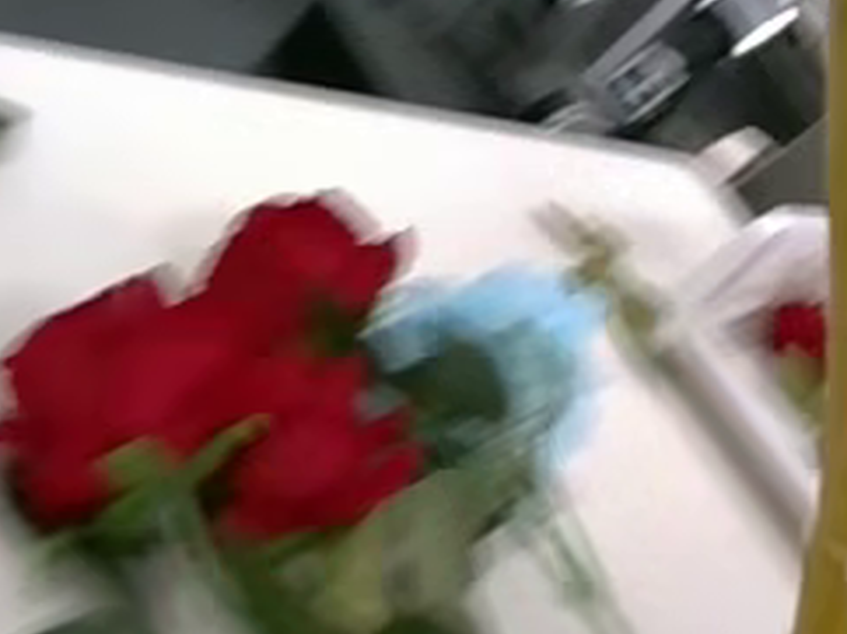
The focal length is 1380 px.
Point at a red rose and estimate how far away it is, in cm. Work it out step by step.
Position in the image: (274, 267)
Edges: (229, 235), (364, 316)
Apparent span = sqrt((364 - 229)^2 + (316 - 235)^2) = 157 px
Real span ≈ 6.3 cm
Depth = focal length * real span / apparent span = 1380 * 6.3 / 157 = 55.4 cm
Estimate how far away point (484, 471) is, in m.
0.58
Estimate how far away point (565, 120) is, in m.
2.59
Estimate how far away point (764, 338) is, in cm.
107.2
